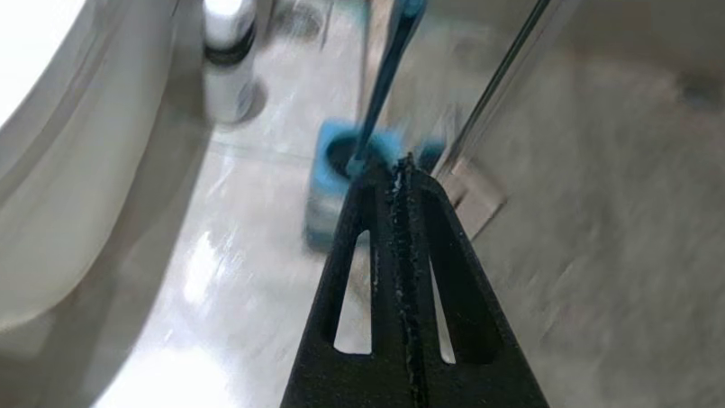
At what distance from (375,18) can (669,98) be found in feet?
1.838

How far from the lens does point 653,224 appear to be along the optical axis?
92.5cm

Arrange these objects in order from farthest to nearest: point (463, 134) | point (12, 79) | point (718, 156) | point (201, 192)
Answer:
point (718, 156)
point (201, 192)
point (463, 134)
point (12, 79)

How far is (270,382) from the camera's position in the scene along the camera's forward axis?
0.724 meters

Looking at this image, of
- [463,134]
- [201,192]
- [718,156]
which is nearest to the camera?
[463,134]

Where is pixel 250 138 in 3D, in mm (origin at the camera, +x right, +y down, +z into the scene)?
(-171, -100, 879)

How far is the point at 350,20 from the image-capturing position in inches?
41.16

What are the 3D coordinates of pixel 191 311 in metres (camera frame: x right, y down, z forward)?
(-0.223, 0.140, 0.743)

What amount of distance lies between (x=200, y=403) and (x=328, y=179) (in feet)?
1.031

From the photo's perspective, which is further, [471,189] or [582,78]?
[582,78]

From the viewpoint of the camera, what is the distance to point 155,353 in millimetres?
708

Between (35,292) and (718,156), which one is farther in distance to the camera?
(718,156)

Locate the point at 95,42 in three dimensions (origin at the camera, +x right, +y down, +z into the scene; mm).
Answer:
(-225, -136, 479)

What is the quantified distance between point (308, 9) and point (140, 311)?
0.597 meters

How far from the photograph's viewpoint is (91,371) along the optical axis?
0.680m

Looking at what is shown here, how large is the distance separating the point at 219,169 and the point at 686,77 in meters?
0.887

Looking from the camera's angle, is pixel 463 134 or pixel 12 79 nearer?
pixel 12 79

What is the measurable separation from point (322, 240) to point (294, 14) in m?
0.449

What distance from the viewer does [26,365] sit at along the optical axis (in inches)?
26.27

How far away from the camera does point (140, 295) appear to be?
0.734 meters

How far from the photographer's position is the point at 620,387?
2.557 feet

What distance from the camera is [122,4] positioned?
0.513m

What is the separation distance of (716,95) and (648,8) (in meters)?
0.234
